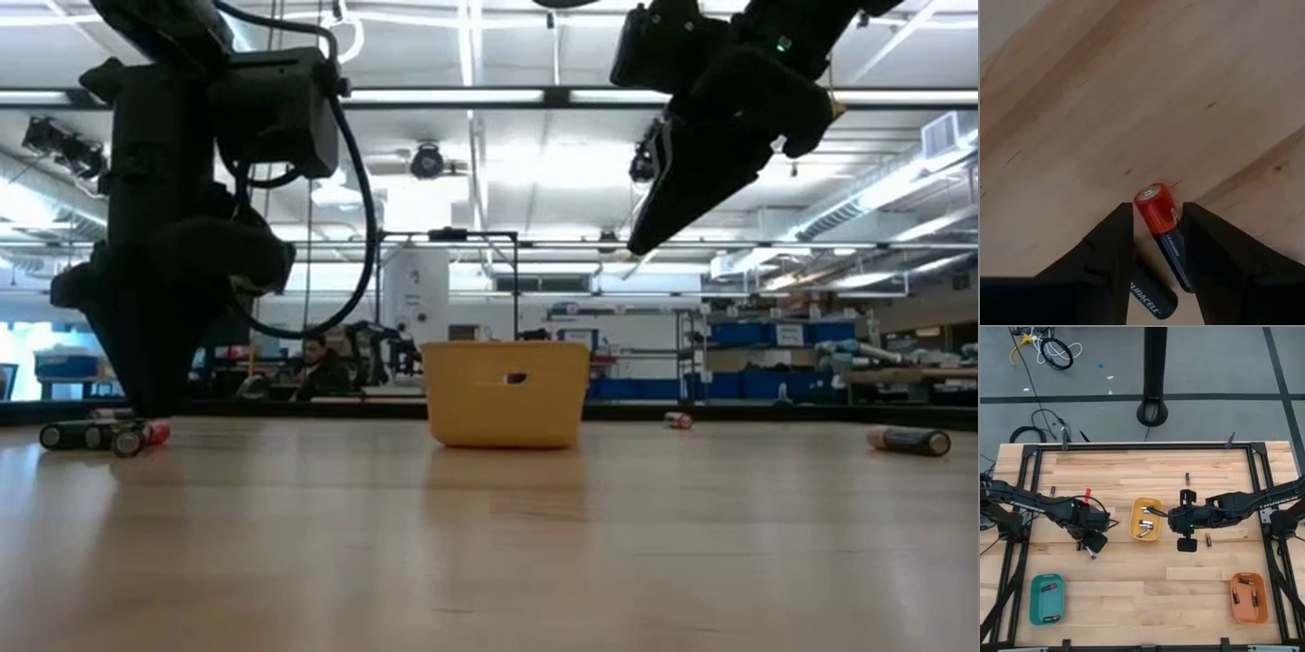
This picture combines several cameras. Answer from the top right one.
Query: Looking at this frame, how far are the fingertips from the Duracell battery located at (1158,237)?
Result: 12 millimetres
